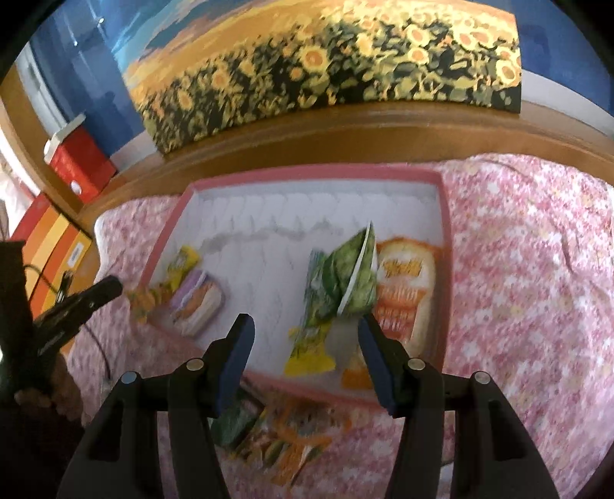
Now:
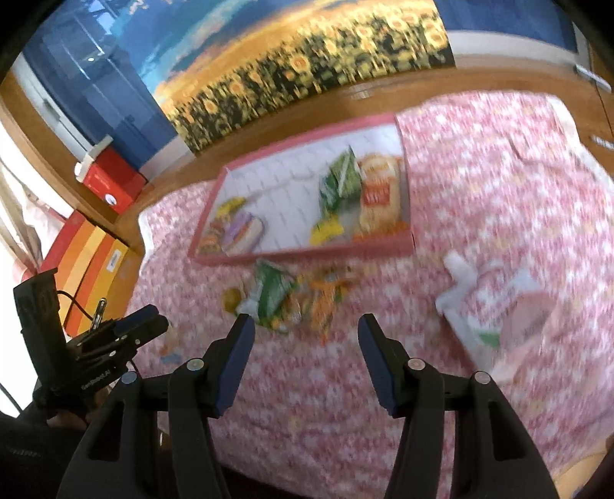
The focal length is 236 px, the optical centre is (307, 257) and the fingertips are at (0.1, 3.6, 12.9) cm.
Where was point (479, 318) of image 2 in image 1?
out of view
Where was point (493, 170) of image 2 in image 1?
[542, 285]
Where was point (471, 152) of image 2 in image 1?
[521, 248]
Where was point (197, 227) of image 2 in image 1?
[151, 258]
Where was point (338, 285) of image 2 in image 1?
[314, 441]
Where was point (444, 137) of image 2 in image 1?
[491, 215]
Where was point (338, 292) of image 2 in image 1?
[313, 452]
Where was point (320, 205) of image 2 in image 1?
[306, 301]
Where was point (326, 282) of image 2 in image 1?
[299, 435]
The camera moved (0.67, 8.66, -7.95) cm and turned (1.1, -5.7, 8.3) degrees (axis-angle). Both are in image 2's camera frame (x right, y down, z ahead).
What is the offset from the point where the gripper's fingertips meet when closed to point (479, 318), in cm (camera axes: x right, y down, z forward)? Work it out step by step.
In image 1: out of view, so can't triangulate
Depth ≈ 11.1 cm
Right of the camera ≈ 10.4 cm
Down from the camera ≈ 3.7 cm
From the fingertips = (right, down, depth) - fingertips = (10.4, 3.7, 11.1) - (0.1, 3.6, 12.9) = (10.3, 0.1, -1.8) cm
If I closed now, would that point be between the fingertips? no
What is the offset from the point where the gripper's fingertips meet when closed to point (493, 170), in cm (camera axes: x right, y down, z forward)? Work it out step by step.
In image 1: (542, 285)
Lens distortion: too large to triangulate
Depth ≈ 17.6 cm
Right of the camera ≈ 19.3 cm
Down from the camera ≈ -9.0 cm
From the fingertips = (right, down, depth) - fingertips = (19.3, -9.0, 17.6) - (0.1, 3.6, 12.9) = (19.2, -12.6, 4.7) cm
If I closed now, would that point be between the fingertips? no
